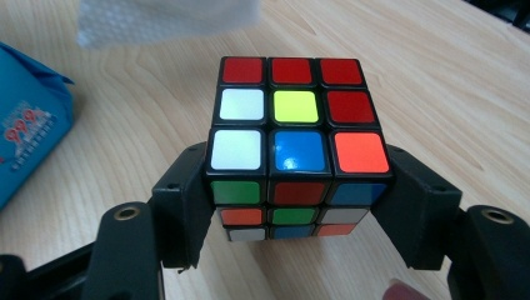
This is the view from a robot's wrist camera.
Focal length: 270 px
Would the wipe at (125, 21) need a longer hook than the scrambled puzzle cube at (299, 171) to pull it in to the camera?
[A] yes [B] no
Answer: A
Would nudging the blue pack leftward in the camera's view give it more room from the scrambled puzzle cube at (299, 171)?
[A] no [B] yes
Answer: B
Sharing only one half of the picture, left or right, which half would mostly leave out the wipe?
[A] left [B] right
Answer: B
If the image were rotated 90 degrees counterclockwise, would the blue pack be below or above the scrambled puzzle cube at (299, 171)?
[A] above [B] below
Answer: B
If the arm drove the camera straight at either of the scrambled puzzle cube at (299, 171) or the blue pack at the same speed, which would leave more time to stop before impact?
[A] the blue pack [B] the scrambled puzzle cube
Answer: A
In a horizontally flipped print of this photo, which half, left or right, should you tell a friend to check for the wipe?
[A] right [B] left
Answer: A
